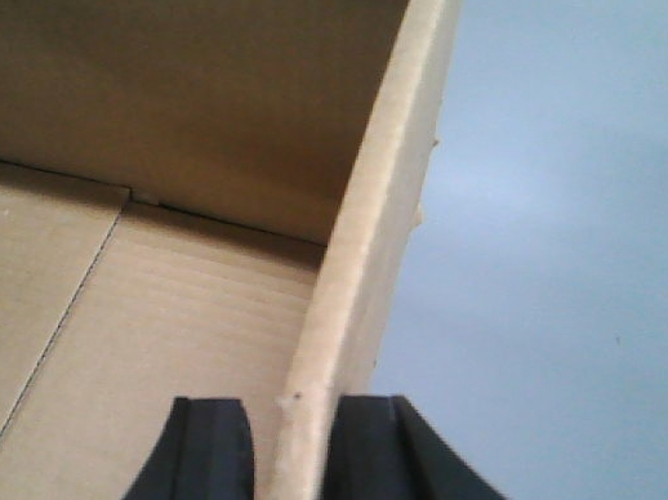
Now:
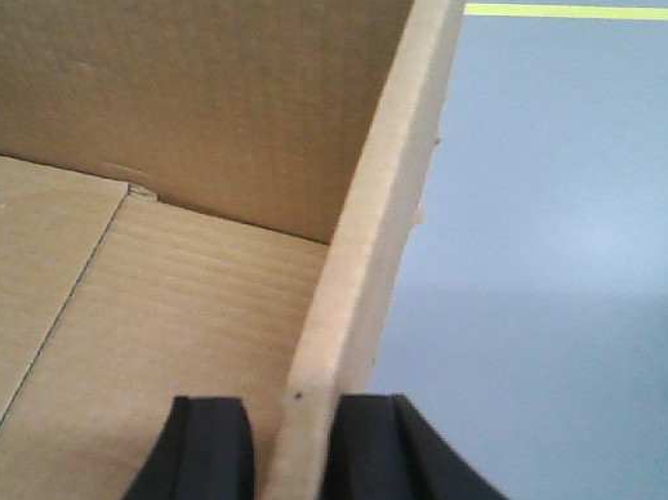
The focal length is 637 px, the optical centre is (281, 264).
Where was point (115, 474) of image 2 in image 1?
[117, 475]
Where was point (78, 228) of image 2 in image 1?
[78, 231]
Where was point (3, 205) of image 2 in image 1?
[4, 209]
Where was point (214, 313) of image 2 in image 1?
[214, 315]
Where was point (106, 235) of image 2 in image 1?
[106, 238]
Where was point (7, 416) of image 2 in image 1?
[9, 419]
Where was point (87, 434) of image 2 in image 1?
[89, 436]
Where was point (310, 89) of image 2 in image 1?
[307, 94]
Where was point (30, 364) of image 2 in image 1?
[32, 366]
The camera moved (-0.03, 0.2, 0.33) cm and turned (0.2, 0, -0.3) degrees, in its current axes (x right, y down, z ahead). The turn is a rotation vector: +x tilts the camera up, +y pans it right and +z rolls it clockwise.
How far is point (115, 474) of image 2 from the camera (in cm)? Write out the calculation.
Same point in image 1: (117, 475)
Lens distortion: small
With the camera's turn undone = (117, 475) rotated by (-0.2, 0, 0.3) degrees = (116, 477)
Disparity in y = 477 − 474 = 3 px, too small to triangulate
Estimated depth ≈ 27.9 cm
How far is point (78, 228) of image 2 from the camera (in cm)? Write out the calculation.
Same point in image 1: (78, 231)
Lens distortion: small
With the camera's turn undone = (78, 231) rotated by (-0.2, 0, 0.3) degrees = (78, 232)
Disparity in y = 232 − 228 = 4 px, too small to triangulate
Estimated depth ≈ 34.6 cm
